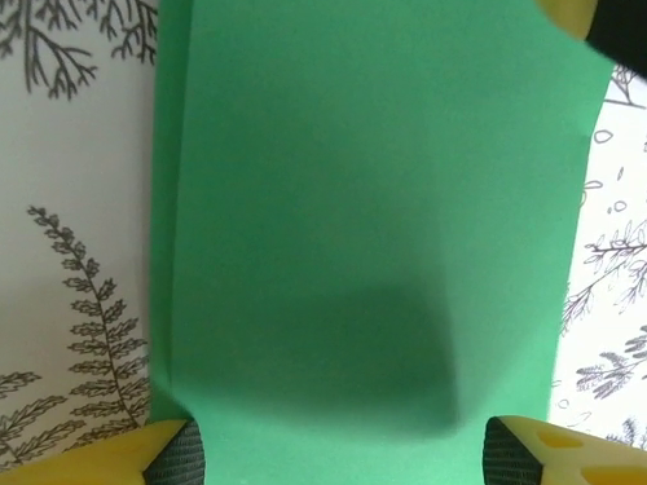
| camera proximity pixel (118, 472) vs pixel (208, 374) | pixel (118, 472) |
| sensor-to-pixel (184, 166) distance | 78 millimetres |
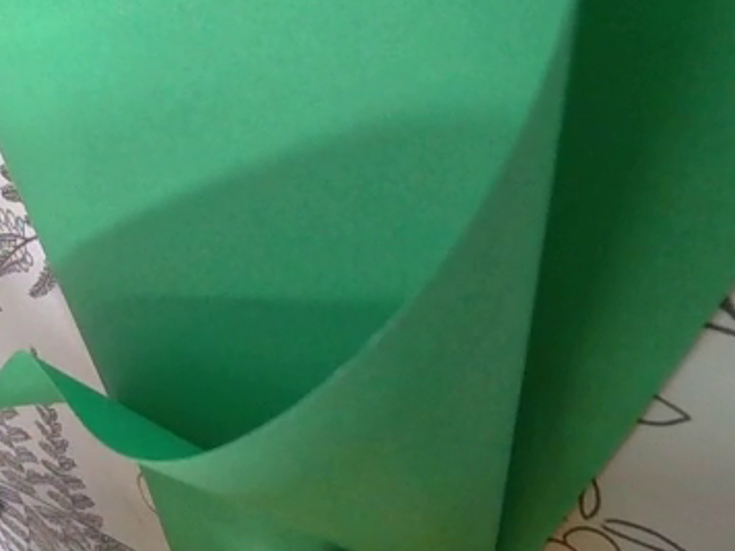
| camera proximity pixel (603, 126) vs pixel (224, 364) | pixel (603, 126) |
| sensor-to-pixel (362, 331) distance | 76 millimetres |
